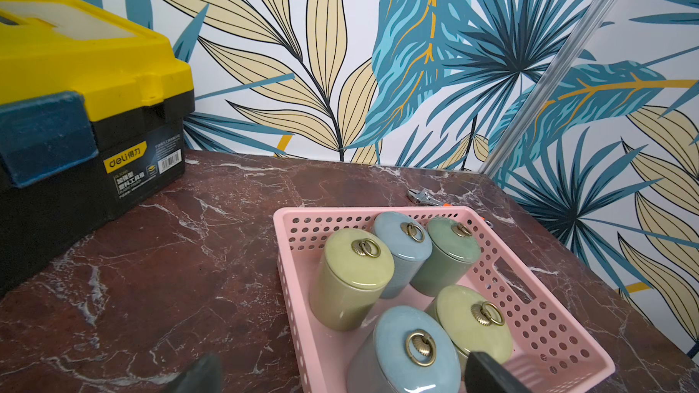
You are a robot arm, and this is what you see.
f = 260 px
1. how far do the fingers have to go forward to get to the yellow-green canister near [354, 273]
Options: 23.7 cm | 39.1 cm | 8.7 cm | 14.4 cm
14.4 cm
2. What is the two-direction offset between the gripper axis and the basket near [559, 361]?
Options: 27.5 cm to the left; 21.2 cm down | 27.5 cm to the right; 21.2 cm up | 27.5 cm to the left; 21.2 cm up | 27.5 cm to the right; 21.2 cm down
27.5 cm to the right; 21.2 cm down
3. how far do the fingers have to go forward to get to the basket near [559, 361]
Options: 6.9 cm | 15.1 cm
15.1 cm
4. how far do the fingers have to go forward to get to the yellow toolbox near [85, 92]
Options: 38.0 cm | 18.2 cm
18.2 cm
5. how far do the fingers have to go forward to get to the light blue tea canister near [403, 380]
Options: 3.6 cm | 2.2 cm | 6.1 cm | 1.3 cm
6.1 cm
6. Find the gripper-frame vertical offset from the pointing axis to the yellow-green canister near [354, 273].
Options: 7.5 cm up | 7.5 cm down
7.5 cm down
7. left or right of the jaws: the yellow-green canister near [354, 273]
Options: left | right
right
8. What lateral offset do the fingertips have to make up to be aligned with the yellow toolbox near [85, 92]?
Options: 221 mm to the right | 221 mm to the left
221 mm to the left
